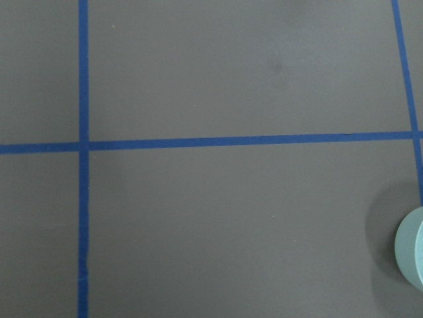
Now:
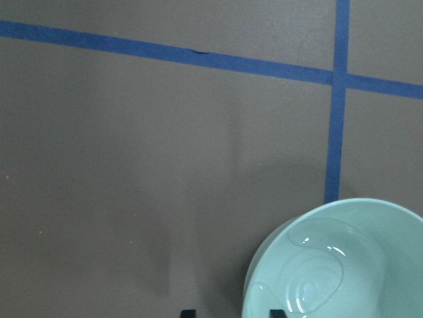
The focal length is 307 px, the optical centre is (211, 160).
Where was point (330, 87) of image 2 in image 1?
[411, 140]
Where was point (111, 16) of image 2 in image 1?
[302, 124]
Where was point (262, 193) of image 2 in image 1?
[391, 201]
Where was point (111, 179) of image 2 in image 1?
[320, 208]
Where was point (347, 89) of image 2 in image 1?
[420, 139]
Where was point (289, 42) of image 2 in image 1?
[388, 120]
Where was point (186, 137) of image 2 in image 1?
[350, 179]
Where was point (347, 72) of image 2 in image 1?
[418, 130]
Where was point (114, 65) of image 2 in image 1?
[309, 149]
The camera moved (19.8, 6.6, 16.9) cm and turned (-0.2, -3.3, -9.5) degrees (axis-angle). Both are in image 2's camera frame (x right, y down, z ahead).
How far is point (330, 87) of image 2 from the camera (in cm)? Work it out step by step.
In image 1: (411, 140)
Lens distortion: small
Corrected for the turn = (411, 140) rotated by (0.2, 3.3, 9.5) degrees = (438, 174)
Parallax in x = 438 - 330 = 108 px
Pixels from centre = 438 - 211 = 227 px
Depth = (focal length * move right - pixels from centre * move ahead) / parallax = (307 * 19.8 - 227 * 16.9) / 108 = (6078.6 - 3836.3) / 108 = 2242.3 / 108 = 20.8 cm
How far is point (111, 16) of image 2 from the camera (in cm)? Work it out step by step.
In image 1: (302, 124)
Lens distortion: small
Corrected for the turn = (302, 124) rotated by (0.2, 3.3, 9.5) degrees = (326, 140)
Parallax in x = 326 - 111 = 215 px
Pixels from centre = 326 - 211 = 115 px
Depth = (focal length * move right - pixels from centre * move ahead) / parallax = (307 * 19.8 - 115 * 16.9) / 215 = (6078.6 - 1943.5) / 215 = 4135.1 / 215 = 19.2 cm
